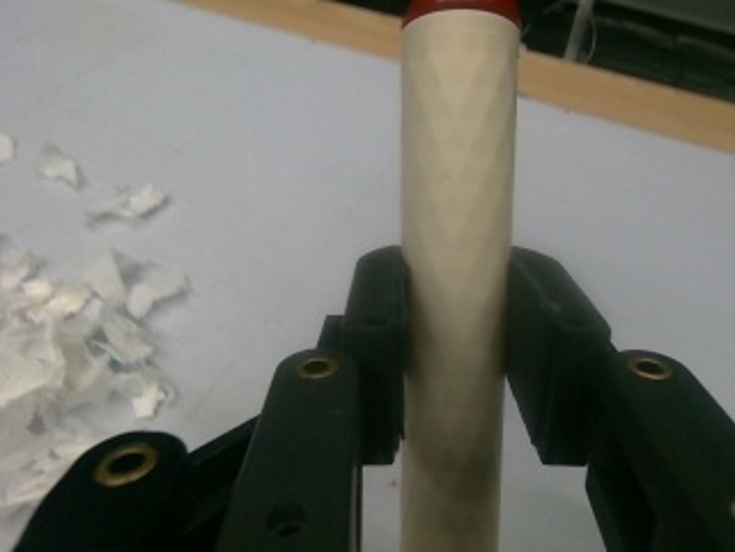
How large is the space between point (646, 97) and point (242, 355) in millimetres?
334

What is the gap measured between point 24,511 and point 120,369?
2.27 inches

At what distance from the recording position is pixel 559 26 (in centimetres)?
143.7

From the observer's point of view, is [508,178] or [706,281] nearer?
[508,178]

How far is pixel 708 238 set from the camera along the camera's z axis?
0.24 metres

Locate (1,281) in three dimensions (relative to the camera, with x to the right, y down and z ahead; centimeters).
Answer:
(-17.4, 0.3, 25.2)

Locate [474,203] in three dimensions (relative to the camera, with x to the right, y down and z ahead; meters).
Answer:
(0.019, -0.013, 0.089)

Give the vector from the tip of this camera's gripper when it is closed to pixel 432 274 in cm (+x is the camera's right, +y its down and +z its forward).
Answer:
(-0.7, -0.9, -1.9)

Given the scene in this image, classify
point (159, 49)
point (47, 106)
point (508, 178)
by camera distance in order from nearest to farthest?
point (508, 178)
point (47, 106)
point (159, 49)

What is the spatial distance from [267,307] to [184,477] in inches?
6.84

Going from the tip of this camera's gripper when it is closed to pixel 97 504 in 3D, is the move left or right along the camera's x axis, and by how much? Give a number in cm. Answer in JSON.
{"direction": "left", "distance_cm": 4.8}

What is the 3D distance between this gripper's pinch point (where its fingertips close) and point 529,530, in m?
0.11

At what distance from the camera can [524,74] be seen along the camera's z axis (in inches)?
14.60

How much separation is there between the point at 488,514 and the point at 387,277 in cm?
5.3

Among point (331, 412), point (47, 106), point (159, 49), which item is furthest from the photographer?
point (159, 49)

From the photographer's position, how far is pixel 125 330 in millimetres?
230

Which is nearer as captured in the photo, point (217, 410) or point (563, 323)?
point (563, 323)

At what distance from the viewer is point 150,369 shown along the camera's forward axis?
219 mm

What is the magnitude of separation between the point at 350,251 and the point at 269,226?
0.05 metres

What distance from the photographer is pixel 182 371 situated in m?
0.22

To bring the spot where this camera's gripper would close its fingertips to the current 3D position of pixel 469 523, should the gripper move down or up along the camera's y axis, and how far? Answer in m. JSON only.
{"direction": "down", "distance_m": 0.041}

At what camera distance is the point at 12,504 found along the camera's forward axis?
0.19m

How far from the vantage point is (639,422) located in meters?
0.06

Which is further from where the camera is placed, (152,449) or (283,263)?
(283,263)

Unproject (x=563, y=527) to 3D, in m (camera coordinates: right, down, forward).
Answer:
(0.069, 0.088, 0.168)

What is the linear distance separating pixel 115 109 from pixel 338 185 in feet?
0.55

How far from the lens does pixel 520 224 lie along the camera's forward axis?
0.845 feet
